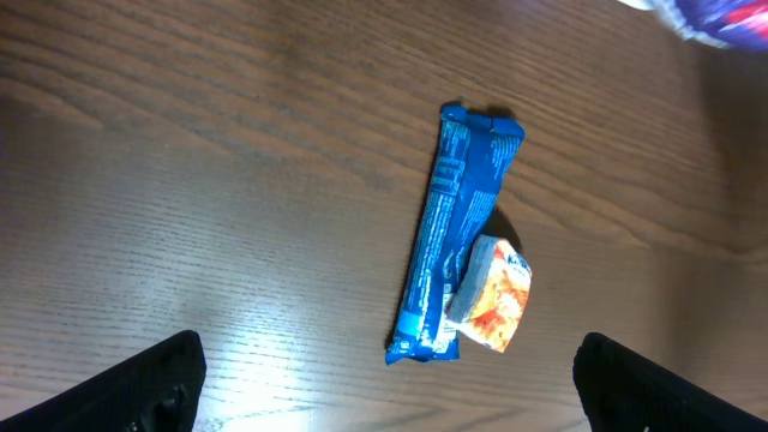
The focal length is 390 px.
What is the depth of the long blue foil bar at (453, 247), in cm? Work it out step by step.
Real size ≈ 18.7 cm
Edge pixels: (428, 361), (484, 115)
Size in pixels = √((484 − 428)² + (361 − 115)²) = 252 px
Depth = focal length × real size / size in pixels = 390 × 18.7 / 252 = 28.9 cm
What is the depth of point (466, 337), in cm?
33.3
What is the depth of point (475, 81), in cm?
28.4
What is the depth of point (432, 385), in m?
0.34
